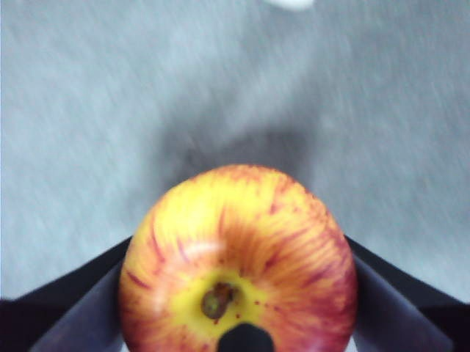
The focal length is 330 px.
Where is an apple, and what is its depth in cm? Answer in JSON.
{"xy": [239, 246], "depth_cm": 8.2}
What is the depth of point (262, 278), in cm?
8.2
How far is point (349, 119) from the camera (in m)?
0.146
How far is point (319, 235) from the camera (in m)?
0.086
